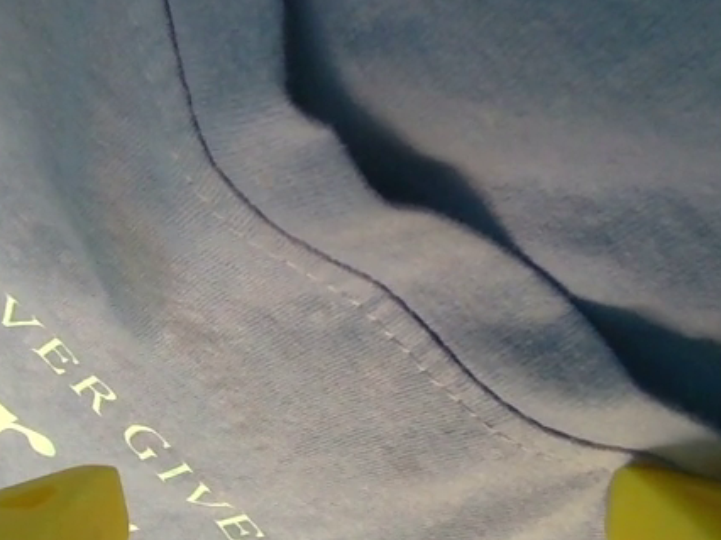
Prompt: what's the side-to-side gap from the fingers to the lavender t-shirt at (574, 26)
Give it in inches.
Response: 0.8 inches right

